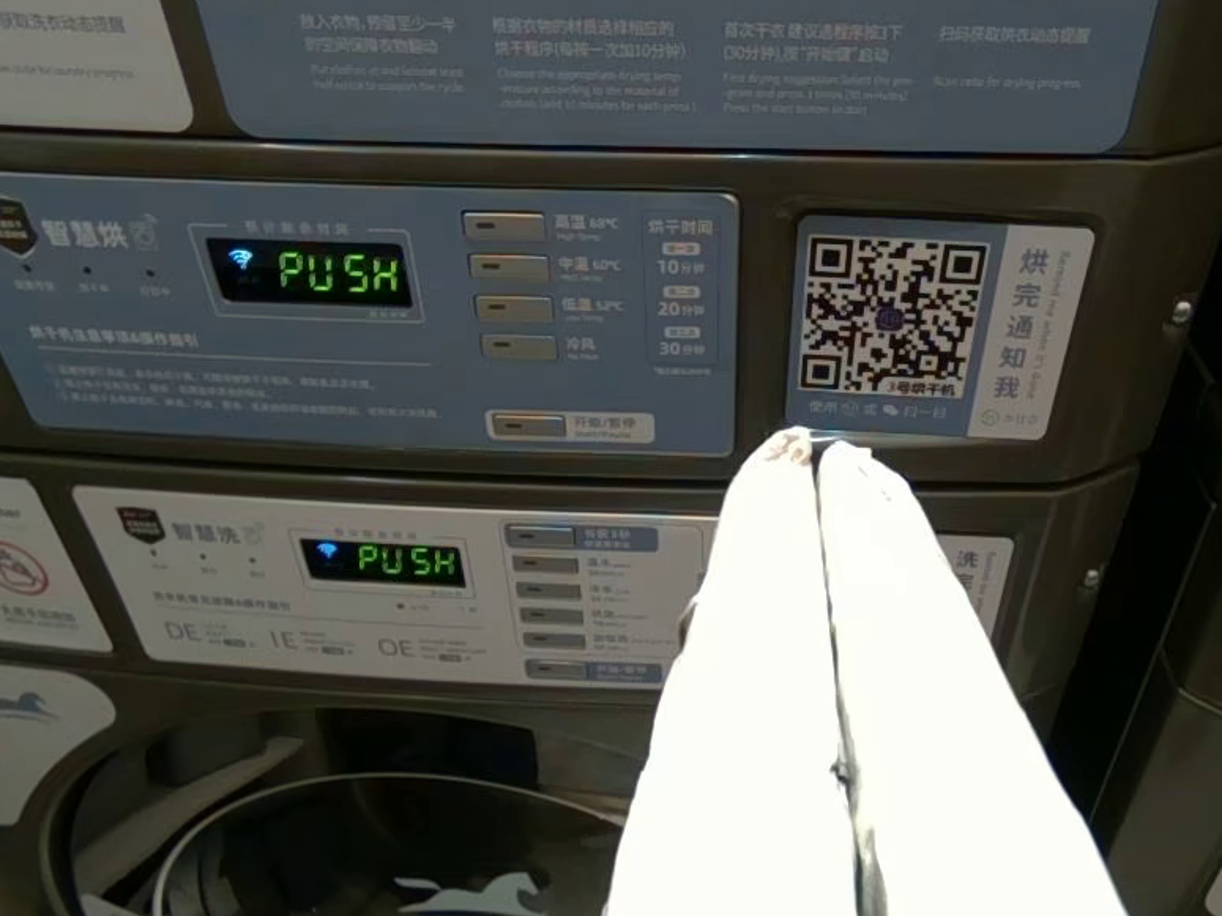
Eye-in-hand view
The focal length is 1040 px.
Prompt: Estimate the QR-code sticker's real width, not how big it looks in the image.
(a) 0.01 m
(b) 0.06 m
(c) 0.03 m
(d) 0.13 m
Response: b

Prompt: How far is the white horse logo located at (491,907) from me, looking through this camera?
(a) 1.20 m
(b) 0.65 m
Response: b

Prompt: Find the depth of the QR-code sticker.
(a) 0.36 m
(b) 0.25 m
(c) 0.51 m
Response: a

Prompt: Next, the distance between the white horse logo located at (491,907) and the QR-code sticker located at (890,284).
(a) 0.48 m
(b) 0.23 m
Response: a

